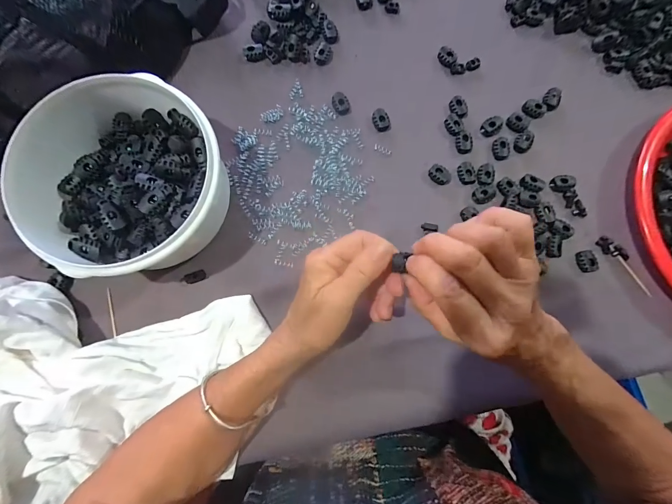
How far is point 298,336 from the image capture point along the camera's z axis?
0.228 m

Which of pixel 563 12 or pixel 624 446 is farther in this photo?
pixel 563 12

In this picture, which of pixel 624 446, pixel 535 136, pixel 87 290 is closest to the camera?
pixel 624 446

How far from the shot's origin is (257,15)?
0.347m

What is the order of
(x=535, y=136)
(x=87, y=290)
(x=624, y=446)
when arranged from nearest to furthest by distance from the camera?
(x=624, y=446) → (x=87, y=290) → (x=535, y=136)

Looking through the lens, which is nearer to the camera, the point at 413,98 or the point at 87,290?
the point at 87,290

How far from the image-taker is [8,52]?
0.302 metres

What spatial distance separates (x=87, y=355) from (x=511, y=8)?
0.554 metres

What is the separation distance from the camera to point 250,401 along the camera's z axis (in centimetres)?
24.3

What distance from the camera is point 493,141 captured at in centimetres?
32.4

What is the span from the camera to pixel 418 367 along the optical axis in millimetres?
292

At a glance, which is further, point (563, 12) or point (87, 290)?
point (563, 12)

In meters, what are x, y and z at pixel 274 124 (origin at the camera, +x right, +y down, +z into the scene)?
(-0.065, -0.135, 0.326)

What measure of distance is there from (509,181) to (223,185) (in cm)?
28.8

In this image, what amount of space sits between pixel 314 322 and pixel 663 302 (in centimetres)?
34.2

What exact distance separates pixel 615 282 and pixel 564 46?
0.264 m

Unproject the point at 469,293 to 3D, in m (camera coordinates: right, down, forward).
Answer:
(0.081, 0.025, 0.188)

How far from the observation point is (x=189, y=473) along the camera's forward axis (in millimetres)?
233

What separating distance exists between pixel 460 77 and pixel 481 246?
248 millimetres

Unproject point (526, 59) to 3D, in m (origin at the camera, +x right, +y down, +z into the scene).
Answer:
(0.212, -0.213, 0.343)

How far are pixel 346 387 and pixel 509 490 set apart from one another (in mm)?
163

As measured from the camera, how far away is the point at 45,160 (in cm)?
26.2

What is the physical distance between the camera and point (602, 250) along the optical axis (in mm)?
309
